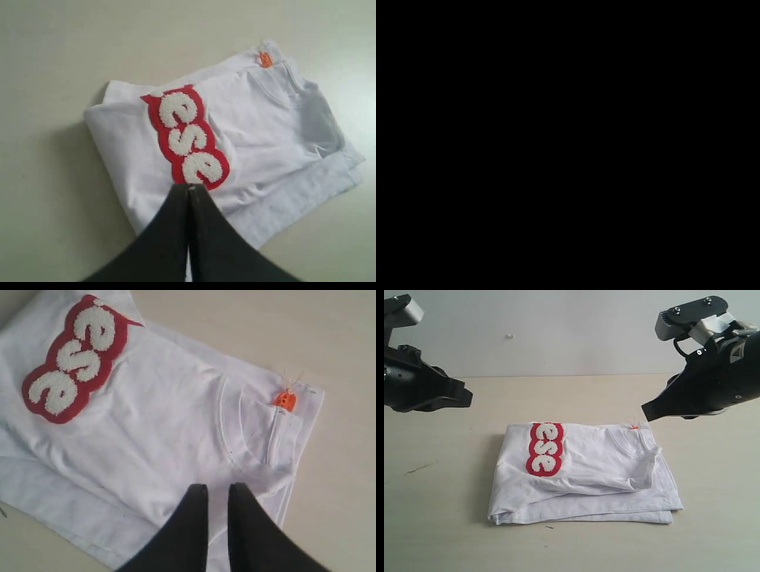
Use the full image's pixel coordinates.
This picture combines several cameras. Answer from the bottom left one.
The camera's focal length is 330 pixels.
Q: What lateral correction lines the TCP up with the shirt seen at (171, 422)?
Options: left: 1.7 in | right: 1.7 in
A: left: 1.7 in
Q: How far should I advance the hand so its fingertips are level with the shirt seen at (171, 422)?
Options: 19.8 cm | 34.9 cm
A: 19.8 cm
